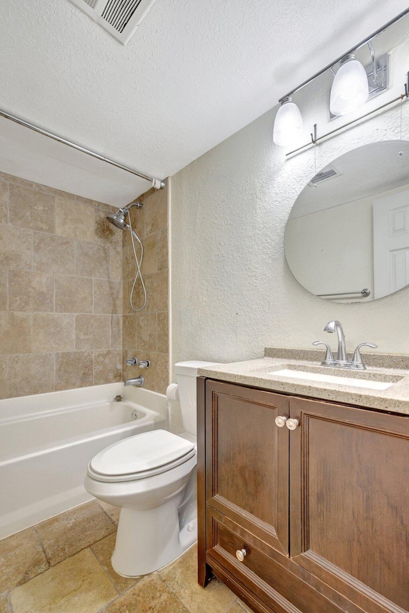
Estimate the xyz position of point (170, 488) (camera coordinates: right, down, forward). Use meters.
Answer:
(-0.15, 0.80, 1.27)

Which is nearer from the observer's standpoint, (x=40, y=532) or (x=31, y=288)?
(x=40, y=532)

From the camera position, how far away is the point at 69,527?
156 centimetres

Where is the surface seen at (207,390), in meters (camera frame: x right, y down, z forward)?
(0.01, 0.32, 1.12)

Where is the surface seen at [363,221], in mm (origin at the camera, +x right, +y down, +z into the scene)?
(673, -359, 1222)

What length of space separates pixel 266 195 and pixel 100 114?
3.37 ft

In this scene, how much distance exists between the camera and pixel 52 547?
4.63 feet

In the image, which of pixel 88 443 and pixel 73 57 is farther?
pixel 88 443

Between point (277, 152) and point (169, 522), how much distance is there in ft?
6.27

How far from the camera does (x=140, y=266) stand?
8.57 ft

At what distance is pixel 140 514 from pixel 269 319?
3.59 ft

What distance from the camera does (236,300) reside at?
1730mm

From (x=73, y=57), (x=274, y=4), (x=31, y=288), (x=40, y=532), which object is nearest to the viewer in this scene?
(x=274, y=4)

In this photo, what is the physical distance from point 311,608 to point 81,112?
2.29m

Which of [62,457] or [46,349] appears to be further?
[46,349]

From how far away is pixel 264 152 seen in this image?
5.24 feet

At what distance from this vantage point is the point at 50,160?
2.05 m

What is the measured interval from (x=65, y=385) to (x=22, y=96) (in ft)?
6.64

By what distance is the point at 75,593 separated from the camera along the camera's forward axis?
3.83ft

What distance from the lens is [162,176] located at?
2.29 m

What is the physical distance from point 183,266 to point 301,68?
129cm

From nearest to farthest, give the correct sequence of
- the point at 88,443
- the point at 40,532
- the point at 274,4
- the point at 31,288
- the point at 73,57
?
the point at 274,4
the point at 73,57
the point at 40,532
the point at 88,443
the point at 31,288

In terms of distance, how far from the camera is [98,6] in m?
1.08
